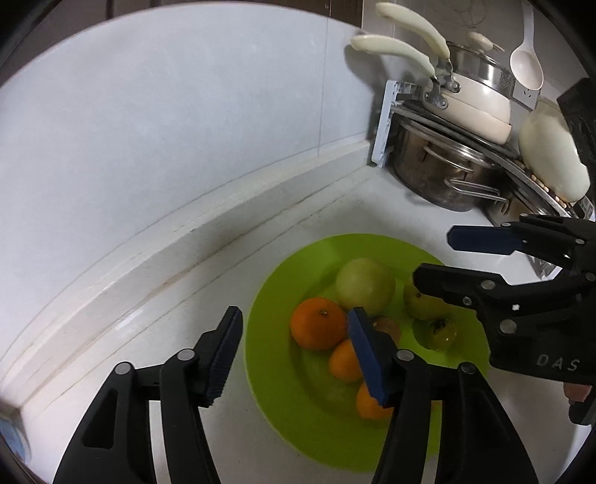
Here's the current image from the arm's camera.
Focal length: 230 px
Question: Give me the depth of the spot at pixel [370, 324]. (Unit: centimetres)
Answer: 9.8 cm

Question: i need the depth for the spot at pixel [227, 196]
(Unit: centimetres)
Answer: 22.6 cm

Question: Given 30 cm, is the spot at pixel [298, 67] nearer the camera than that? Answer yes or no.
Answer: yes

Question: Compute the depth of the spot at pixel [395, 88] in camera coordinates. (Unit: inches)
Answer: 10.3 in

